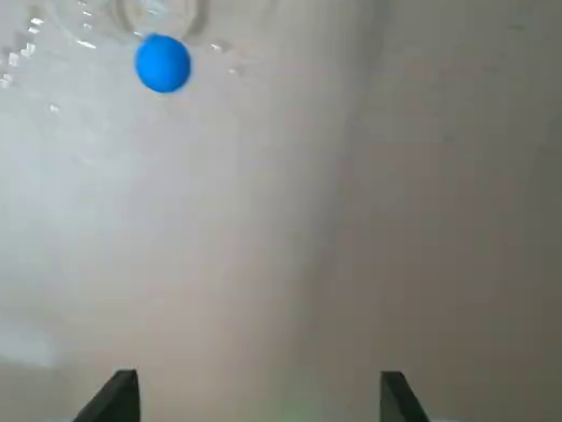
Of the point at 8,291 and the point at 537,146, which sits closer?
the point at 537,146

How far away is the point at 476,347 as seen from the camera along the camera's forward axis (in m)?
0.517

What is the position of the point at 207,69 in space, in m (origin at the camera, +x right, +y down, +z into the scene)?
(-0.078, -0.150, 0.447)

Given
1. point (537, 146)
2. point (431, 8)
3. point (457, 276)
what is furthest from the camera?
point (457, 276)

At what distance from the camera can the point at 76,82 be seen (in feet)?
1.530

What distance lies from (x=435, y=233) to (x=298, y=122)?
20.2 centimetres

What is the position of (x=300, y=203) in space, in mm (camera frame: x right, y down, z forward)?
(23, -8, 482)

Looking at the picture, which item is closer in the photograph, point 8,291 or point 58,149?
point 58,149

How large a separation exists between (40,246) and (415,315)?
488mm

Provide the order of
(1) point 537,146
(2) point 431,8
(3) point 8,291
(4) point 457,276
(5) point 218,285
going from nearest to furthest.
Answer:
1. (2) point 431,8
2. (1) point 537,146
3. (4) point 457,276
4. (5) point 218,285
5. (3) point 8,291

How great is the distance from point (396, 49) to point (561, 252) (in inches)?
11.74

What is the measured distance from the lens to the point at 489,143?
0.440 m

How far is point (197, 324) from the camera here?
1.801 ft

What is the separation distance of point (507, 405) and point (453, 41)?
46.7 centimetres

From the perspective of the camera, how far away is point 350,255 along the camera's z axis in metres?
0.496

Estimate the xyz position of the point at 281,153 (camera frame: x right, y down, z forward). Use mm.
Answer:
(1, -64, 467)

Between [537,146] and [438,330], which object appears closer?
[537,146]

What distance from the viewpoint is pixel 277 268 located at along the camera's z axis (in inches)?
20.12

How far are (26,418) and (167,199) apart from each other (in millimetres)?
450

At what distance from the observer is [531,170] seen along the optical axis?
1.457 ft

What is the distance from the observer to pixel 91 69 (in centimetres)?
46.0

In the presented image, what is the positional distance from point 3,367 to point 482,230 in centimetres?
69.0

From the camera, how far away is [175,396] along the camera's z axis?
1.941ft
